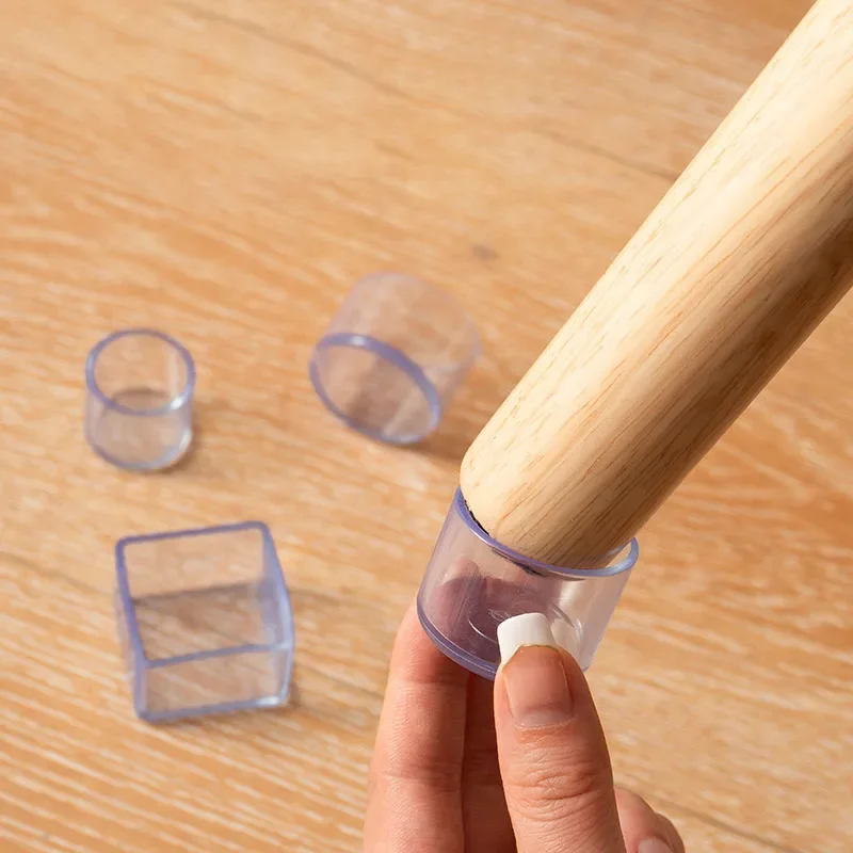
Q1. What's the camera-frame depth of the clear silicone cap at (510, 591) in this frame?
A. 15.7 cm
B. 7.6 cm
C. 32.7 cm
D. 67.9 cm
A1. C

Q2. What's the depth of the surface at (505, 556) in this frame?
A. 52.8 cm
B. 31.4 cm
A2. B

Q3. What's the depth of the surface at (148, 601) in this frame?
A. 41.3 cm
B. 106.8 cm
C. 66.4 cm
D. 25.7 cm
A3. A

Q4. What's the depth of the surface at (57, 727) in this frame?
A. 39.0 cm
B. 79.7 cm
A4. A

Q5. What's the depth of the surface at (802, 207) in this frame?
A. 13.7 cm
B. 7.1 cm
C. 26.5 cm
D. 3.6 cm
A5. C

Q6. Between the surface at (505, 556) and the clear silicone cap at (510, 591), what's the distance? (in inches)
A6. 0.6 in

